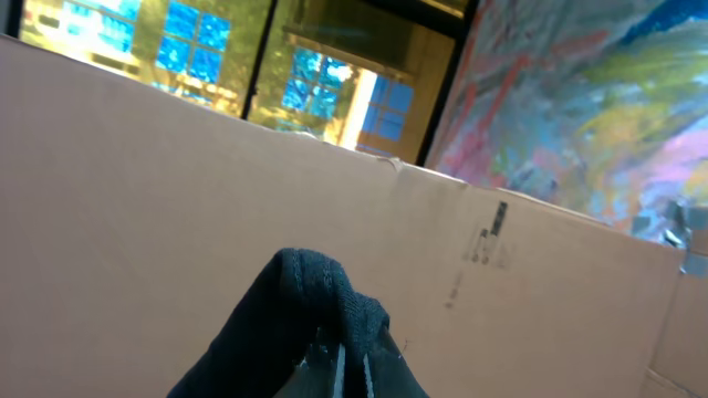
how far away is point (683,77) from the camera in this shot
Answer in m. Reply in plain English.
Depth: 0.948 meters.
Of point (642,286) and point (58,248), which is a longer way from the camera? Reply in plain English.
I think point (642,286).
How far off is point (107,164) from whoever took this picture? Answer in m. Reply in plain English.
0.462 meters, roughly.
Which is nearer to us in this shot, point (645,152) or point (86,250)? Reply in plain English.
Point (86,250).
